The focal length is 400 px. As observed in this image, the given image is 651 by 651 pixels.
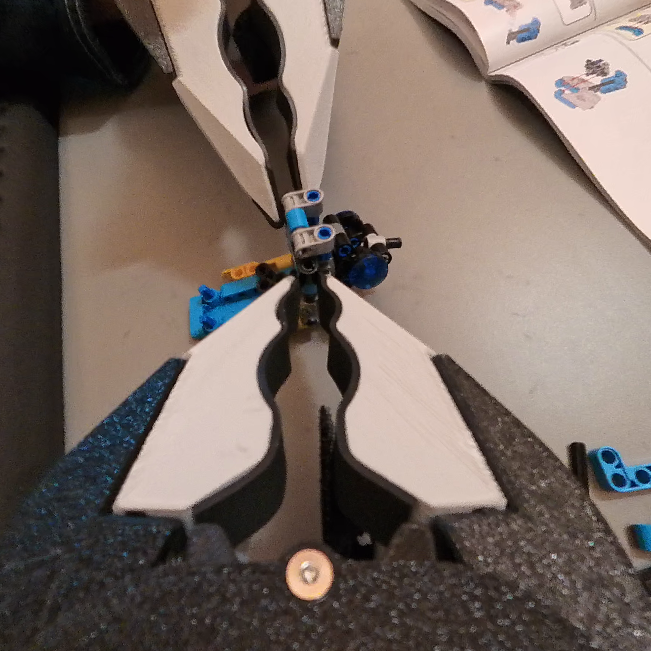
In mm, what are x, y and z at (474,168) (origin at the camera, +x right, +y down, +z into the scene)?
(80, -85, 215)

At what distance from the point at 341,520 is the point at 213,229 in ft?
0.536

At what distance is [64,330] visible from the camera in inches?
8.34

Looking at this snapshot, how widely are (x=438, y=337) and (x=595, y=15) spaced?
0.220 metres

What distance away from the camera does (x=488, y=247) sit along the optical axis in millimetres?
196

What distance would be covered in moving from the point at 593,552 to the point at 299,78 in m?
0.164

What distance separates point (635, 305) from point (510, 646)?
17.7cm

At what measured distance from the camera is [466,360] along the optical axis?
0.578 feet

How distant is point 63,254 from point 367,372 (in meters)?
0.225

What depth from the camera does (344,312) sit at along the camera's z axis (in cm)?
11.2

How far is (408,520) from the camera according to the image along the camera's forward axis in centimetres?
6.6

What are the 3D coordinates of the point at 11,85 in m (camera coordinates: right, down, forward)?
(-0.222, -0.170, 0.272)

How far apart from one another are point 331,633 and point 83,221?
0.871 ft

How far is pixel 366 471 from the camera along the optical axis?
0.228 feet

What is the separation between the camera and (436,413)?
0.081 meters

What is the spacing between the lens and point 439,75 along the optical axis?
24.6 centimetres

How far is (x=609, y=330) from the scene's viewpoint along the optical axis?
0.173 meters

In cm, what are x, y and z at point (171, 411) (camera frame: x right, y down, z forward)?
(-3.1, 1.7, 8.0)
